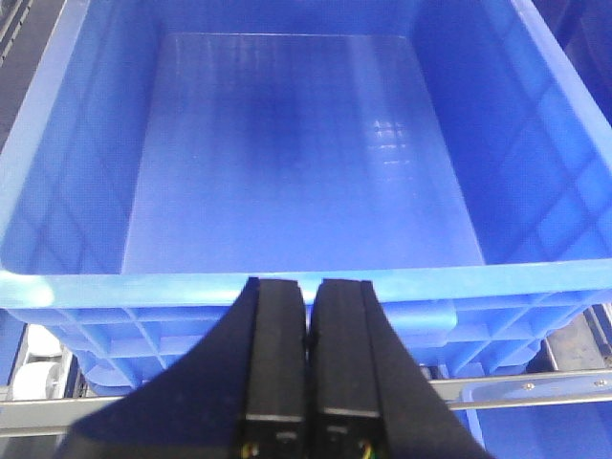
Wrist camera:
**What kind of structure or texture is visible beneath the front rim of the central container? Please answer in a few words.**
Ribbed, with a grid of recesses

**Note to self: check how much farther the spot at pixel (536, 378) is from the camera than the spot at pixel (375, 340). Tell me briefly.**
About 22.9 centimetres further away.

**For my depth test, please say which of the spot seen at (298, 182) and the spot at pixel (559, 371) is the farther object. Answer in a sentence.**
The spot seen at (298, 182) sits farther back.

**Which of the spot at pixel (205, 130) and the spot at pixel (371, 311) is at the greater distance from the camera? Answer in a sentence.**
It's the spot at pixel (205, 130).

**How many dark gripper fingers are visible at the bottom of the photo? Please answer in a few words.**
Two fingers

**For this image, is the camera closer to the spot at pixel (58, 248) or not, when compared with the spot at pixel (440, 17)?**
Yes

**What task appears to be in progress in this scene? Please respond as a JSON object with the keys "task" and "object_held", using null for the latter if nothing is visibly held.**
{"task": "positioning the gripper near an empty container, possibly for picking or placing items", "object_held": null}

